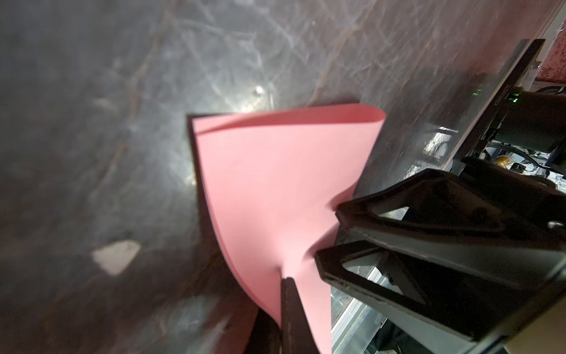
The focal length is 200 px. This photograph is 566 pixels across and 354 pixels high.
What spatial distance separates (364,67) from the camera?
0.074m

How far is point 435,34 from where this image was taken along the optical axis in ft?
0.319

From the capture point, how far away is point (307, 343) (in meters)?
0.060

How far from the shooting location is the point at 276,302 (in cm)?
7.8

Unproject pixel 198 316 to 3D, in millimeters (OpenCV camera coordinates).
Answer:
(-30, 48, 73)

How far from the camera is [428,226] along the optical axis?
0.088m

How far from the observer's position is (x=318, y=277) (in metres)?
0.122

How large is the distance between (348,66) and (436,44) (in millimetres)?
73

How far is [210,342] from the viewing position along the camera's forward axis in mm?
84

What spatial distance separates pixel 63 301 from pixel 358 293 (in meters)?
0.108

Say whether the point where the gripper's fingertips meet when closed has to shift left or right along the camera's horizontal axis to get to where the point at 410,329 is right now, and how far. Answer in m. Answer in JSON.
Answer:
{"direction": "right", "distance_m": 0.066}

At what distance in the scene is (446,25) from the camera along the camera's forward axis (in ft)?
0.330

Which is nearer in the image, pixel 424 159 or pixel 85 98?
pixel 85 98

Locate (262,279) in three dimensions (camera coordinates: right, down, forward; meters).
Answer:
(-0.008, 0.040, 0.081)

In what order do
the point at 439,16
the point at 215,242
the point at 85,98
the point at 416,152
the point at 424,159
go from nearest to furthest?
the point at 85,98
the point at 215,242
the point at 439,16
the point at 416,152
the point at 424,159

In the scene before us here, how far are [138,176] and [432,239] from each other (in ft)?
0.350

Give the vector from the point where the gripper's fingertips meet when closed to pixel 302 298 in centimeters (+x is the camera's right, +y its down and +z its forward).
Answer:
(1.2, 1.5, 1.8)

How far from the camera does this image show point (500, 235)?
0.265ft

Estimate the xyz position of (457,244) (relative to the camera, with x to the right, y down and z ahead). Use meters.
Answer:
(0.073, 0.027, 0.081)

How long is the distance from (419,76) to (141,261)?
0.140 metres

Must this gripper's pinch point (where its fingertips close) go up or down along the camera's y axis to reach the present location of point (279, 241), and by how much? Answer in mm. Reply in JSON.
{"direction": "up", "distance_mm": 25}

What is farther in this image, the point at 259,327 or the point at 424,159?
the point at 424,159

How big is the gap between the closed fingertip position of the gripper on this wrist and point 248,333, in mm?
32

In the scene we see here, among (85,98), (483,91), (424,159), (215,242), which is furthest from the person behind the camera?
(483,91)

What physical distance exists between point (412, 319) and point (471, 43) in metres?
0.166

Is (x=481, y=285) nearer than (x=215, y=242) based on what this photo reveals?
No

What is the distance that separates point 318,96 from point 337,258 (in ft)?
0.279
